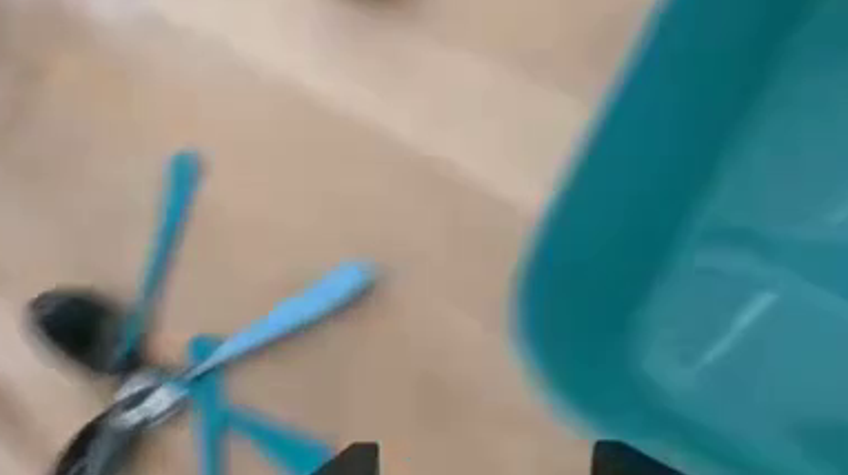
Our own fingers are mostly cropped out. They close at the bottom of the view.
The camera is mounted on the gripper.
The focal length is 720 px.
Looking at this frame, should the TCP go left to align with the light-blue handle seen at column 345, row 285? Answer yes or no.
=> Yes
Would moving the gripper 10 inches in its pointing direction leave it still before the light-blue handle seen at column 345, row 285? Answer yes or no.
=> No
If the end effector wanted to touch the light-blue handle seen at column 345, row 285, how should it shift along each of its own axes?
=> 1.6 inches left, 1.2 inches down, 8.2 inches forward
